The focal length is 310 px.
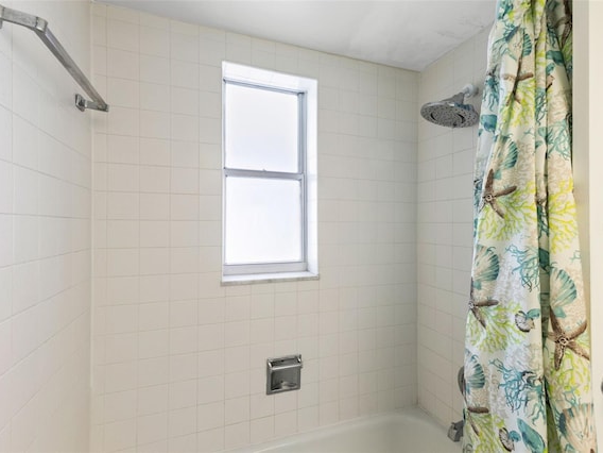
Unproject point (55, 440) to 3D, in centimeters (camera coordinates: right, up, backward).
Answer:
(-82, -71, -103)

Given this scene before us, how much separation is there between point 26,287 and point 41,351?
0.76ft

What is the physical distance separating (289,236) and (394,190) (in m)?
0.71

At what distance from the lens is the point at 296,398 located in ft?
5.57

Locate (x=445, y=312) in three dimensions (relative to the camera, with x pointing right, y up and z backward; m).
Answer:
(0.81, -0.48, -1.73)

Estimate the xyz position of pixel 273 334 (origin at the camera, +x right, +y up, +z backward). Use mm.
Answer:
(-150, -577, -1652)

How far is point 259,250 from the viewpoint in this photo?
1835mm

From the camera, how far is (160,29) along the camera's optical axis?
1464mm

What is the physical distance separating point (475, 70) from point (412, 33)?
1.22 ft

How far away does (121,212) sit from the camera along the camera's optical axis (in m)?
1.42

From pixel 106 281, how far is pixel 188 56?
1132 mm

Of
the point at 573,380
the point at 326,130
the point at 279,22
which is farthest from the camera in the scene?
the point at 326,130

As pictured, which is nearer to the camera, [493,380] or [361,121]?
[493,380]

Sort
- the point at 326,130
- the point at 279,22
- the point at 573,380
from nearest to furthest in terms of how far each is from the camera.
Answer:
the point at 573,380
the point at 279,22
the point at 326,130

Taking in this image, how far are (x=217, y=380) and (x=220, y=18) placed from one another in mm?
1764

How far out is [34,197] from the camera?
88 cm

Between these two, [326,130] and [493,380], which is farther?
[326,130]

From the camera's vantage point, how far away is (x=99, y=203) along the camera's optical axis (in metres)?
1.39

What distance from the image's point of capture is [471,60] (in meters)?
1.59

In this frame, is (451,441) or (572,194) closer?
(572,194)

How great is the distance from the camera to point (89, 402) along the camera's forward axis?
137 centimetres

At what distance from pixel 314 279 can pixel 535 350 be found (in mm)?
1070

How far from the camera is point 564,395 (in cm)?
80
